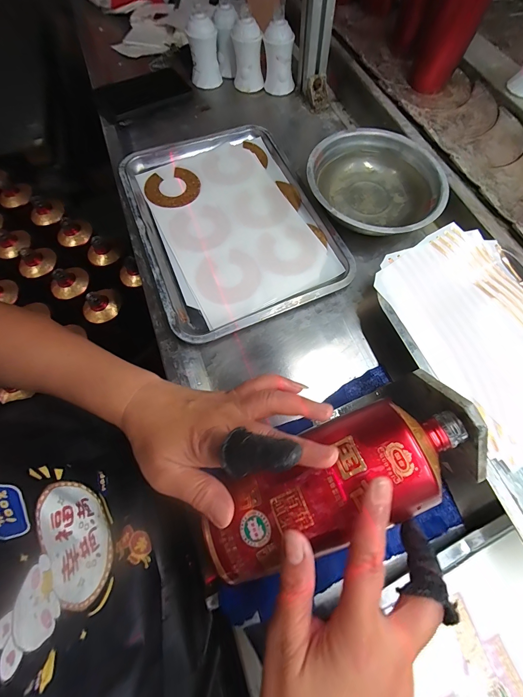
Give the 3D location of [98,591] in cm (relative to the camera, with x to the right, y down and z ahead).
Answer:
(-11.9, 17.5, 26.6)

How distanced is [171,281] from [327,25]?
499 mm

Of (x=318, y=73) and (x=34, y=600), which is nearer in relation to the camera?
(x=34, y=600)

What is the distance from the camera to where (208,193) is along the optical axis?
445 millimetres

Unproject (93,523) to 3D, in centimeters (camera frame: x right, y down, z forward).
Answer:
(-13.6, 13.7, 28.4)

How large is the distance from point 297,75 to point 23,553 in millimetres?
738

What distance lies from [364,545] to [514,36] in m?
1.030

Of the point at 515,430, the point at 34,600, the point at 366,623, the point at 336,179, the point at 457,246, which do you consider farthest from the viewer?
the point at 336,179

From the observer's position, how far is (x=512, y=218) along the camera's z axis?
0.398m

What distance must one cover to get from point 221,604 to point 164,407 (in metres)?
0.165

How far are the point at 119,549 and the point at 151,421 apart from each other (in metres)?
0.120

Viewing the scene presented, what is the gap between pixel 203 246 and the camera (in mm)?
417

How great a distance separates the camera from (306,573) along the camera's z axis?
0.205 m

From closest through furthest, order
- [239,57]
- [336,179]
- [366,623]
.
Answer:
[366,623] < [336,179] < [239,57]

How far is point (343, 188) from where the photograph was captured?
44.2 cm

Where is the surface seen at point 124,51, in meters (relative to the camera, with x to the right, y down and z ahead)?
(-0.310, -0.684, 0.610)

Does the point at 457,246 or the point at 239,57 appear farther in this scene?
the point at 239,57

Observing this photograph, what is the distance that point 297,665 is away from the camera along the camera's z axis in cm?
19.3

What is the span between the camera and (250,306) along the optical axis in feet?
1.272

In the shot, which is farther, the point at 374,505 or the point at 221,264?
the point at 221,264

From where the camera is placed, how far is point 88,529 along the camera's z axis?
27.8cm

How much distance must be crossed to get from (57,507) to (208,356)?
0.184 metres

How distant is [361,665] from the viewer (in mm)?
186
